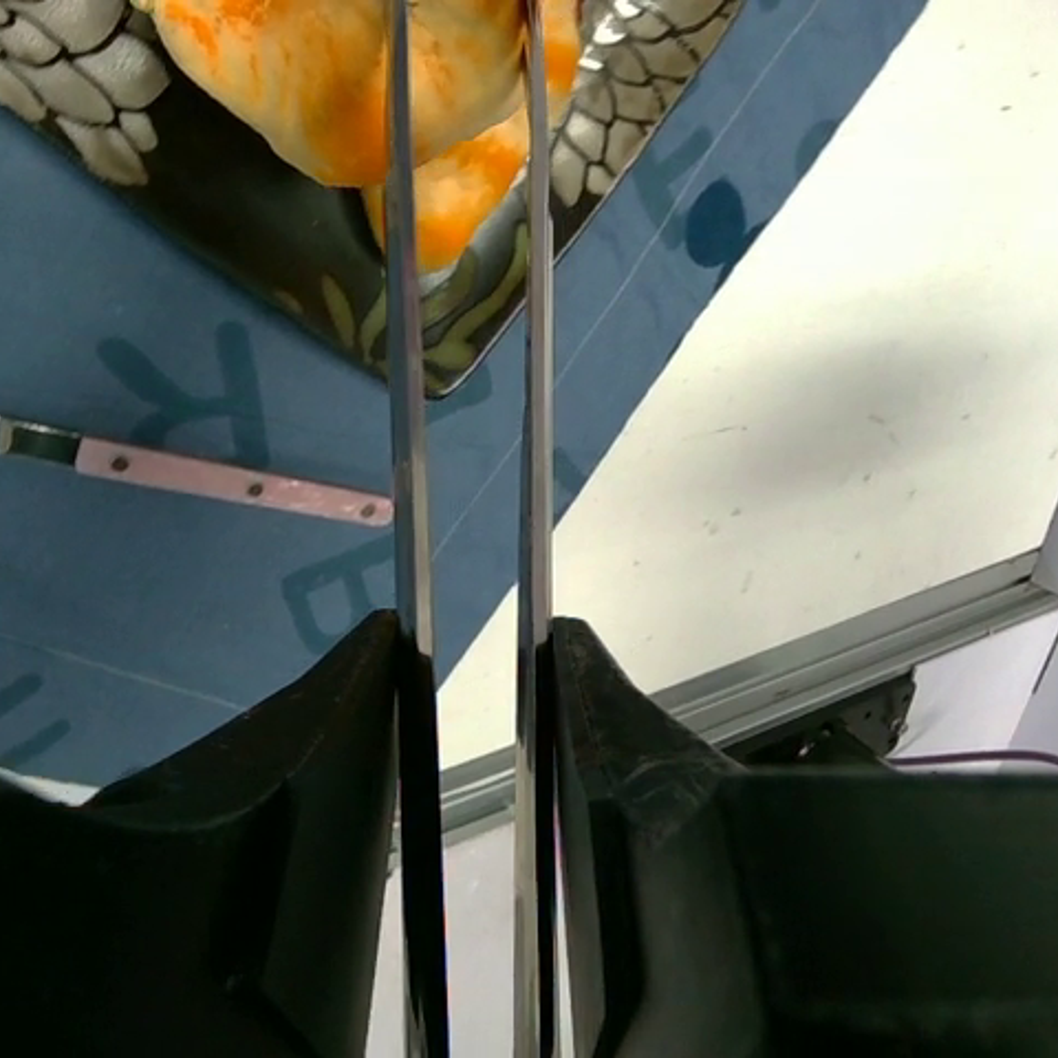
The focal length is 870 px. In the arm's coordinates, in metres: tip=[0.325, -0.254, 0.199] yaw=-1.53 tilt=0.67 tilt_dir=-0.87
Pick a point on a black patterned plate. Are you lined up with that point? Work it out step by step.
Black patterned plate: pixel (78, 67)
Spot straight below the gripper: (210, 371)
Gap right in the picture ≈ -0.023 m
Gap up in the picture ≈ 0.089 m
Picture right, in the arm's axes = (cos(yaw), sin(yaw)) = (cos(-1.53), sin(-1.53)) = (0.041, -0.999)
Picture up, in the arm's axes = (-sin(yaw), cos(yaw)) = (0.999, 0.041)
Move = gap right × picture right + gap up × picture up = -0.023 × (0.041, -0.999) + 0.089 × (0.999, 0.041) = (0.088, 0.027) m
Goal = tip + move = (0.325, -0.254) + (0.088, 0.027) = (0.413, -0.227) m
Length of the move = √(0.088² + 0.027²) = 0.092 m
Lined up (within 0.02 m)? 0.092 ≥ 0.02, so no
